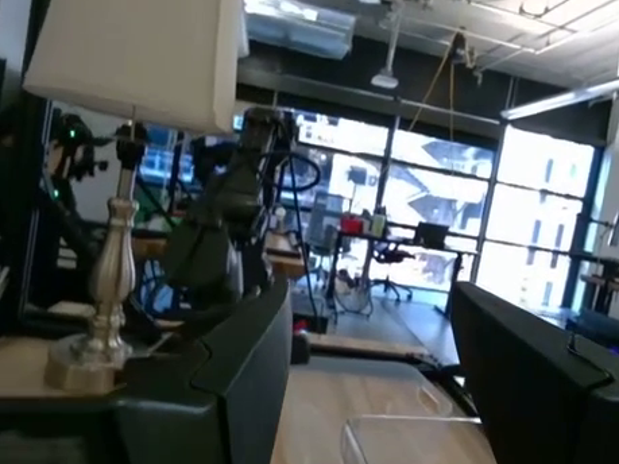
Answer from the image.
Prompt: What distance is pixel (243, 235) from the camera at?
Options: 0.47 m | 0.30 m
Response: 0.47 m

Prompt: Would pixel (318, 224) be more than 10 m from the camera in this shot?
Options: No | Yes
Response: No

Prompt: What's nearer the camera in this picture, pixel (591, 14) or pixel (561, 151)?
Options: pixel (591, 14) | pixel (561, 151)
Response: pixel (591, 14)

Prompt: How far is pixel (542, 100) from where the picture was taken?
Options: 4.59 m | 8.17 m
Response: 4.59 m

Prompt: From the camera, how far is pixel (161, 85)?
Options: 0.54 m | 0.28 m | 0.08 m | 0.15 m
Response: 0.54 m

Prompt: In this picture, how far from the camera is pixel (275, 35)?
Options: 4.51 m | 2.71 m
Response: 4.51 m

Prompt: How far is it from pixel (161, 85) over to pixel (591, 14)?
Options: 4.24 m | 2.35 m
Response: 4.24 m

